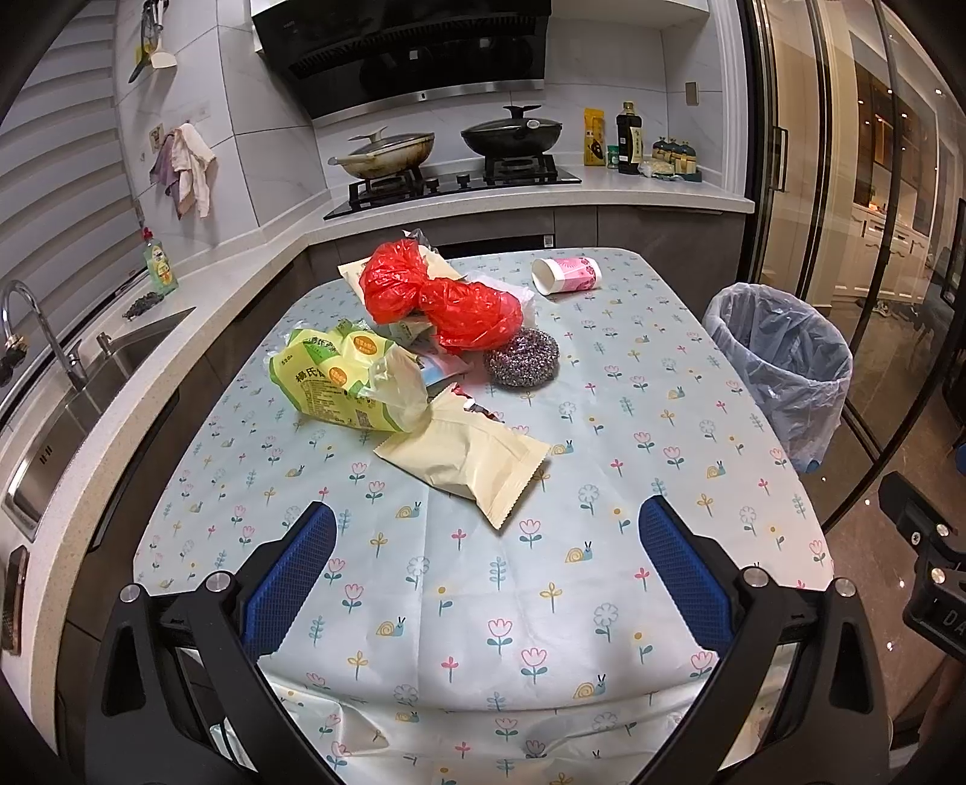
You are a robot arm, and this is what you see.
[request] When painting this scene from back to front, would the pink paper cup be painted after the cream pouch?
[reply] No.
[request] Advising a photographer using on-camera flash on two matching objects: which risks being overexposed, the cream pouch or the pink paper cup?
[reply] The cream pouch.
